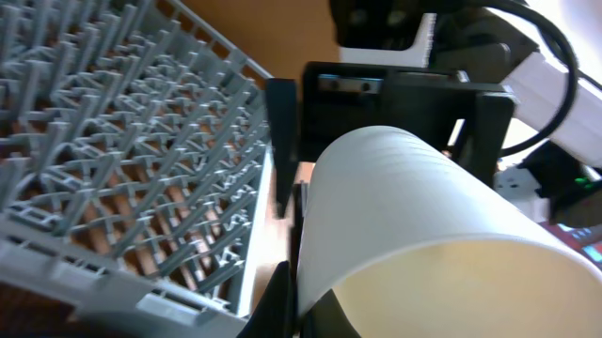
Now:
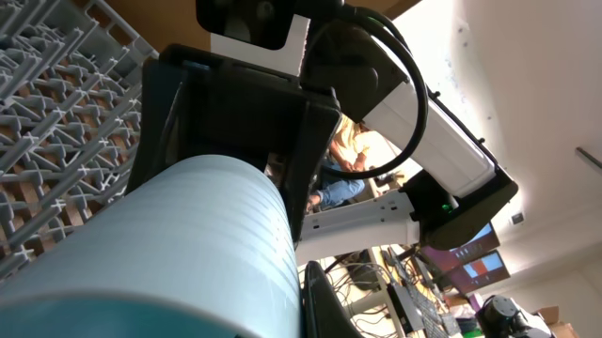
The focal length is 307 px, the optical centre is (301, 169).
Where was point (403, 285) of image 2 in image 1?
hidden
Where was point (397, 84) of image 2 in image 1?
[527, 55]
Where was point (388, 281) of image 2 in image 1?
hidden
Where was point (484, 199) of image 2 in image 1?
moved
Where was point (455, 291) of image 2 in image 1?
hidden
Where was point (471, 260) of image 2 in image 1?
[594, 241]
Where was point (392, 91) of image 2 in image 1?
[521, 63]
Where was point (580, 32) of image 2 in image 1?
out of view
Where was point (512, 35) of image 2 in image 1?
out of view
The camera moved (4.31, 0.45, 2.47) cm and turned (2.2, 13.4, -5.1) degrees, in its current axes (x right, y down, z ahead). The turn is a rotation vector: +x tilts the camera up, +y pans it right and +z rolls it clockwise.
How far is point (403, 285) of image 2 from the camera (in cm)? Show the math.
In image 1: hidden, so can't triangulate
Depth by eye ~ 132.9 cm
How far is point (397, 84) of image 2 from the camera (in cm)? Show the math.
In image 1: (527, 55)
Lens distortion: small
Without the rotation = (527, 55) rotated by (-2.2, -13.4, 5.1) degrees = (436, 96)
Shift in x = 436 - 397 = 39 px
Pixels from centre = 436 - 301 = 135 px
Depth = (focal length * move right - pixels from centre * move ahead) / shift = (307 * 4.31 - 135 * 2.47) / 39 = (1323.17 - 333.45) / 39 = 989.72 / 39 = 25.4 cm
